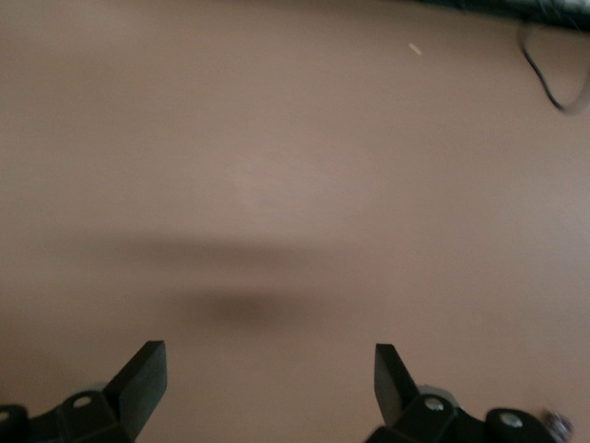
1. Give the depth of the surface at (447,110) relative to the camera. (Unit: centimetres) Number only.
46.5
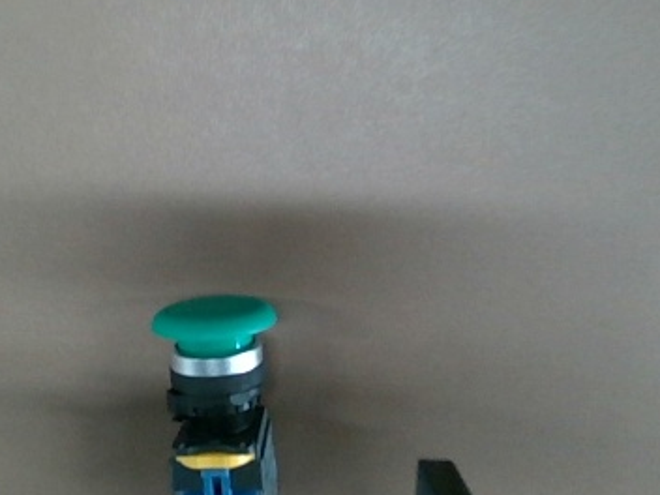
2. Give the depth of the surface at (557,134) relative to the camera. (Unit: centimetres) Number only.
23.8
